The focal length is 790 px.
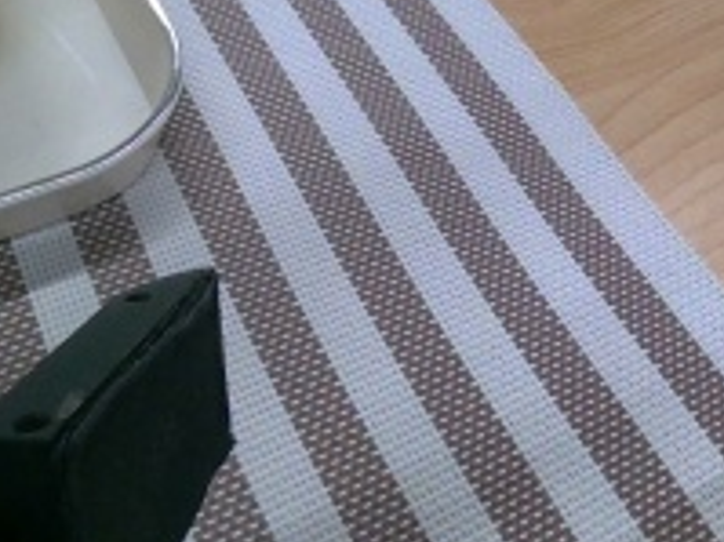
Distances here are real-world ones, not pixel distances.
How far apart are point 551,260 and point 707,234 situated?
3.8 cm

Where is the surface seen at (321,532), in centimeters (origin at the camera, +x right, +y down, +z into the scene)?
(-0.6, 4.4, 13.5)

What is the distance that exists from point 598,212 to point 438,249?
0.04 m

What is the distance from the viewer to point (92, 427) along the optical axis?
0.224 ft

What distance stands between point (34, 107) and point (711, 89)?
162mm

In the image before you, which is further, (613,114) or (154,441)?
(613,114)

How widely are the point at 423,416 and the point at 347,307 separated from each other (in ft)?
0.09

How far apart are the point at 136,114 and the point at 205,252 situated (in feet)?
0.13

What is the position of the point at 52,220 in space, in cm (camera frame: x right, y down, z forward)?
(-6.1, -1.0, 16.4)

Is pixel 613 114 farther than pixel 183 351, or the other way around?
pixel 613 114

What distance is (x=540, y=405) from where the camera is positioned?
14.7 centimetres

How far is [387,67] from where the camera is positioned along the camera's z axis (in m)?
0.19

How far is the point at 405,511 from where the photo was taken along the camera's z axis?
0.14 metres

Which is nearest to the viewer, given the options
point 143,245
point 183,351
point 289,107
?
point 183,351

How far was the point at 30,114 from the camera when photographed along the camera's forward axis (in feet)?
0.59

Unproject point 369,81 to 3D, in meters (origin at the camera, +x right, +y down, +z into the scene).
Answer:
(0.002, -0.046, 0.191)

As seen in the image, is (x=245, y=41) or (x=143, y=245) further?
(x=245, y=41)

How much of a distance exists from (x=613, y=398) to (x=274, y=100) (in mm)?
102

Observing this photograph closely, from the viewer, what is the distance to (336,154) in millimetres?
179

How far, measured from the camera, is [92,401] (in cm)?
7.0

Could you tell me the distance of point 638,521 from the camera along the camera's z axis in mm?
136

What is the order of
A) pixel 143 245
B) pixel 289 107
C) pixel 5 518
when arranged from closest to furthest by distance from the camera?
pixel 5 518 → pixel 143 245 → pixel 289 107

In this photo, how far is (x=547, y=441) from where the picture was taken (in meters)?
0.14
